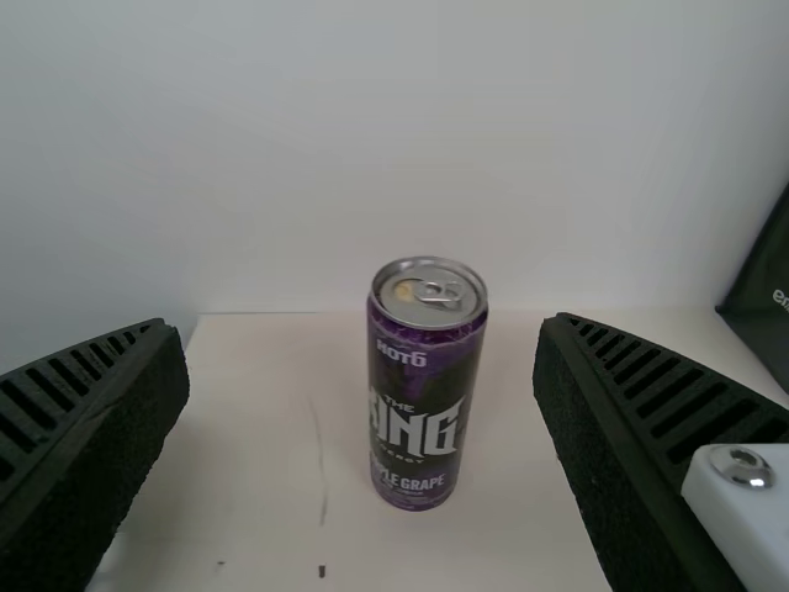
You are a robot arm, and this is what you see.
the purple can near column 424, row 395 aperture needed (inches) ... 2.0
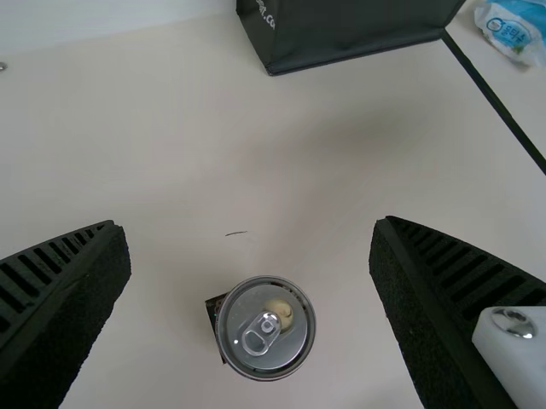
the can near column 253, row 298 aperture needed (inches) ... 2.2
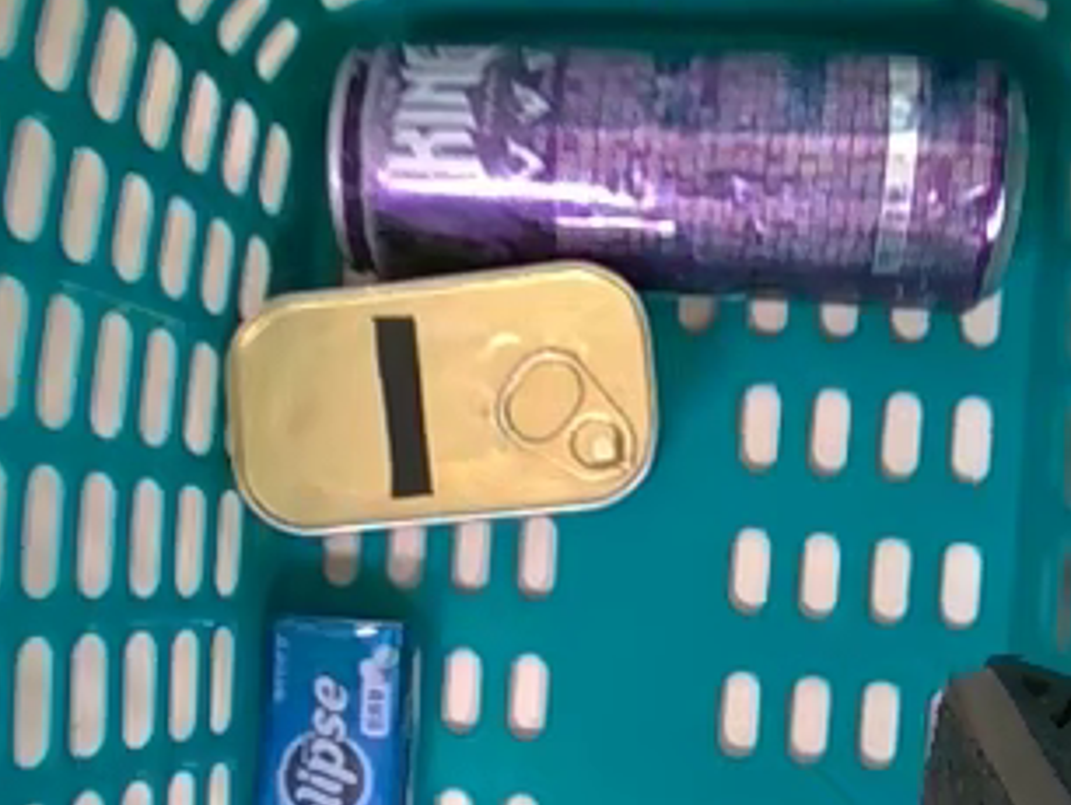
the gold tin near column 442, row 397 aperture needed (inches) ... 2.2
